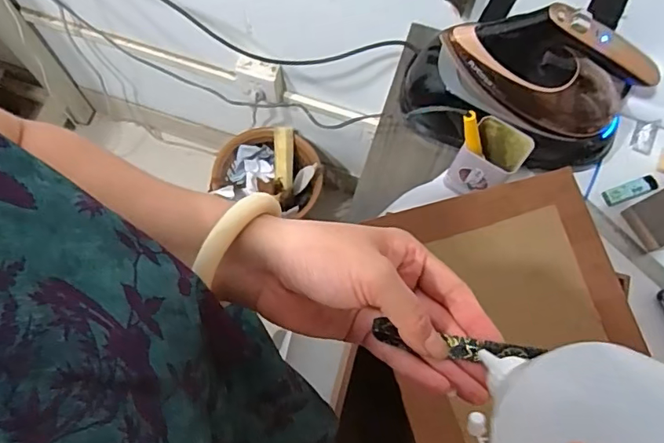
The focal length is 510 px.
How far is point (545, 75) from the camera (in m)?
0.62
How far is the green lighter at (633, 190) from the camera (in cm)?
75.6
